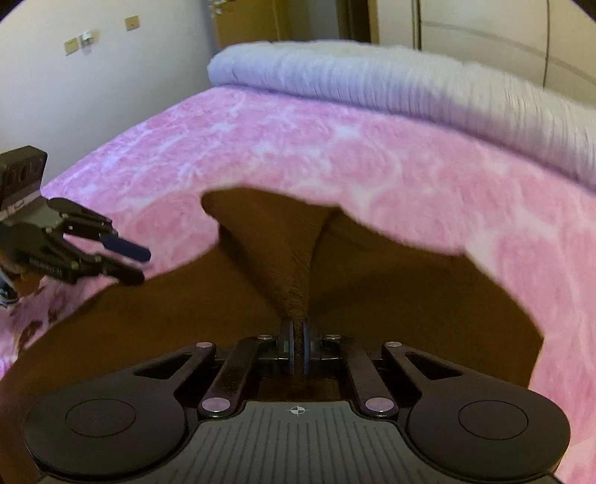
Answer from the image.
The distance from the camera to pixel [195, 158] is 44 cm.
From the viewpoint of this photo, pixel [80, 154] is 105 cm away.
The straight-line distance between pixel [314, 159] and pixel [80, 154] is 142 cm.
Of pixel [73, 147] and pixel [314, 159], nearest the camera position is pixel [314, 159].
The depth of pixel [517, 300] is 19 cm.
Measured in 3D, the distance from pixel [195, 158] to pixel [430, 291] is 42 cm.
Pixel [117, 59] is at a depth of 95 cm.
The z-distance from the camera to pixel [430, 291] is 20 cm.
